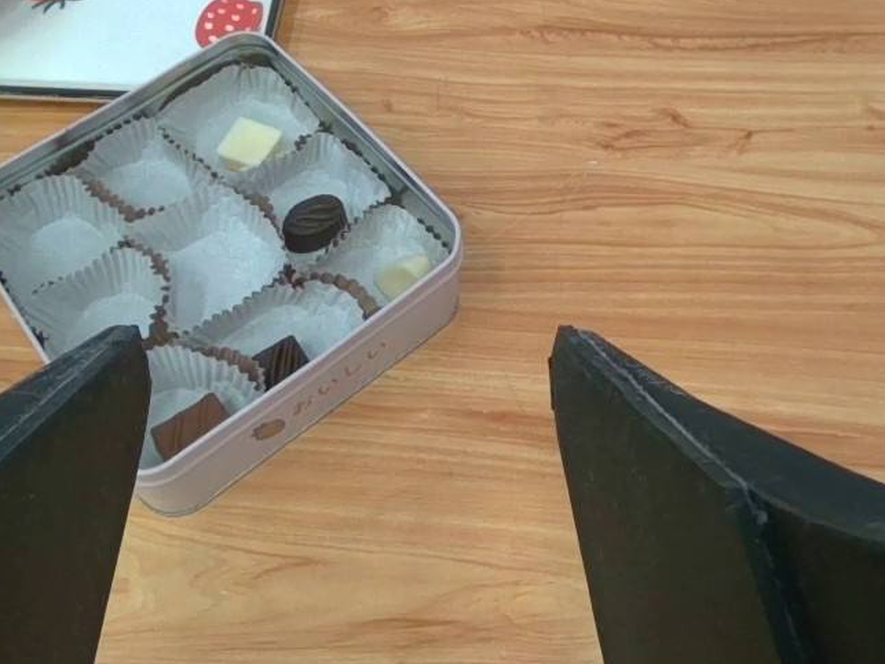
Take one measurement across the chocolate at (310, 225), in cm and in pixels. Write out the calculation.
Real span: about 3.4 cm
Edges: (282, 236), (346, 212)
Span in the image = sqrt((346 - 282)^2 + (236 - 212)^2) = 68 px
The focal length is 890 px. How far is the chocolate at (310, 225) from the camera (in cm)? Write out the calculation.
Distance = focal length * real span / span in the image = 890 * 3.4 / 68 = 44.5 cm
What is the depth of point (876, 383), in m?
0.408
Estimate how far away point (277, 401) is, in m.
0.367
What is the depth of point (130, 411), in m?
0.138
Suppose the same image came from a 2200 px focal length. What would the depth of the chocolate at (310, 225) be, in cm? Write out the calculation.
Distance = focal length * real span / span in the image = 2200 * 3.4 / 68 = 110.0 cm
